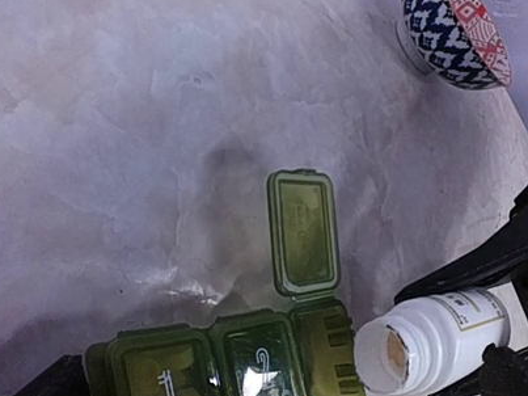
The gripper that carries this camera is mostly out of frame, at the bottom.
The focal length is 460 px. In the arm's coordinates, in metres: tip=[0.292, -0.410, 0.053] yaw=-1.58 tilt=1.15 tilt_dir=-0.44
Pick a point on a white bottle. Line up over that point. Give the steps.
White bottle: at (418, 349)
Going straight down, the gripper lands at: (229, 385)
Offset right in the picture ~ 0.049 m
Offset up in the picture ~ 0.008 m
Picture right, in the arm's axes = (cos(yaw), sin(yaw)) = (cos(-1.58), sin(-1.58)) = (-0.009, -1.000)
Picture up, in the arm's axes = (-sin(yaw), cos(yaw)) = (1.000, -0.009)
Move = offset right * picture right + offset up * picture up = 0.049 * (-0.009, -1.000) + 0.008 * (1.000, -0.009) = (0.008, -0.049) m
Goal = tip + move = (0.292, -0.410) + (0.008, -0.049) = (0.300, -0.459) m
Length of the move = sqrt(0.008**2 + (-0.049)**2) = 0.050 m
Already lined up (within 0.02 m)? 0.050 >= 0.02, so no
